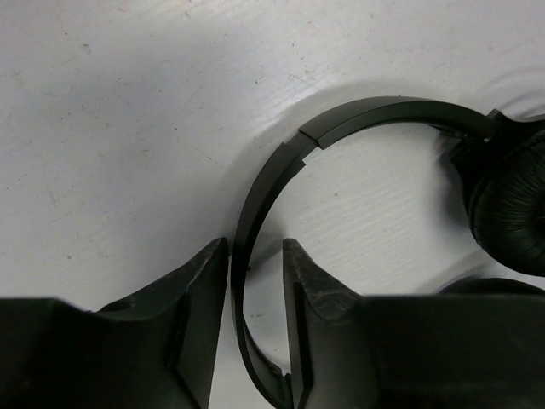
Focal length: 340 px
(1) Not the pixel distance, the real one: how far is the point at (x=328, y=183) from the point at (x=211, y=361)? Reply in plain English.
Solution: About 8.6 centimeters.
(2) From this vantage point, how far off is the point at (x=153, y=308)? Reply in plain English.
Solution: I'd say 7.3 centimeters.
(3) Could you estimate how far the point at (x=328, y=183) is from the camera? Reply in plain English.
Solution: 14.9 centimeters from the camera.
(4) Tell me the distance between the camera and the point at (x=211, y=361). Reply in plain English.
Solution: About 10.4 centimeters.
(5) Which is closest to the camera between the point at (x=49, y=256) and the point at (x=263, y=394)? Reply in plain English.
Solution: The nearer one is the point at (x=49, y=256).
